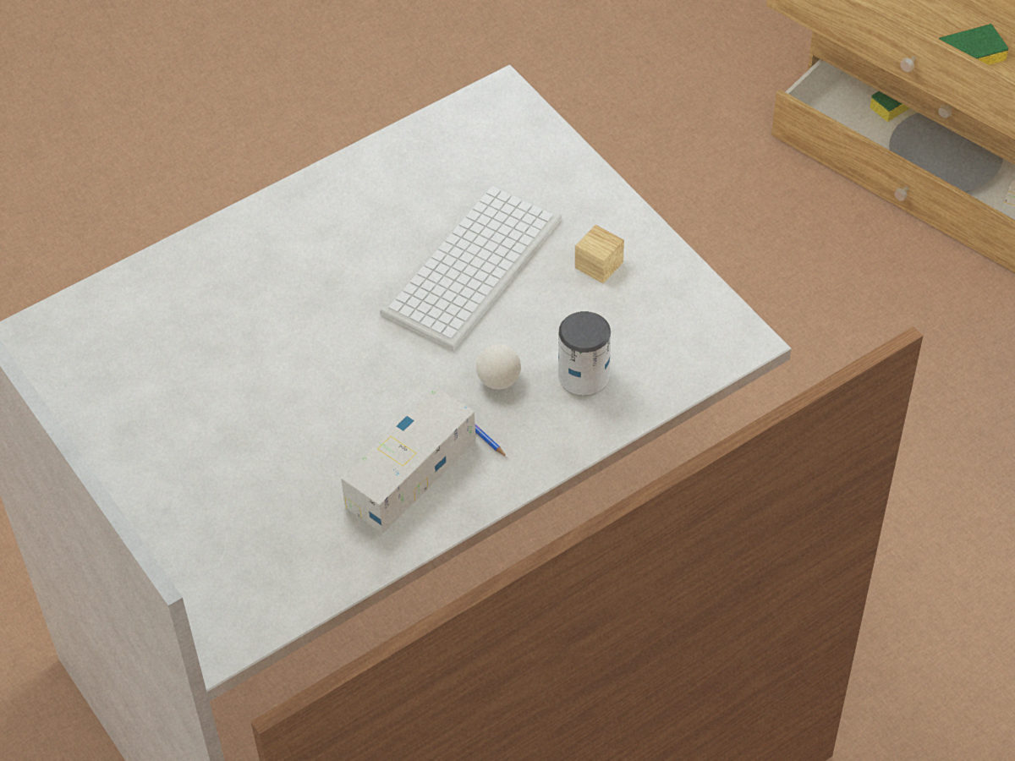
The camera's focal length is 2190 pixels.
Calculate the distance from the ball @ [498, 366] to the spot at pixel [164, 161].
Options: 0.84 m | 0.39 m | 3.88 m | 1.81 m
1.81 m
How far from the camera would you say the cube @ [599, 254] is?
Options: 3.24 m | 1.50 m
3.24 m
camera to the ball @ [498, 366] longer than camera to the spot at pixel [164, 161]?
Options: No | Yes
No
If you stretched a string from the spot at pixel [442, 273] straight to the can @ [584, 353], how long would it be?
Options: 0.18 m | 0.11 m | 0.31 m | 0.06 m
0.31 m
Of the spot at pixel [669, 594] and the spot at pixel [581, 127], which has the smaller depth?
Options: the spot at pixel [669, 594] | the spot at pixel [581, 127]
the spot at pixel [669, 594]
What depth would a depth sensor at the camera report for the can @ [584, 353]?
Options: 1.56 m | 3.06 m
3.06 m
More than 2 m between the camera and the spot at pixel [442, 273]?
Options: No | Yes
Yes
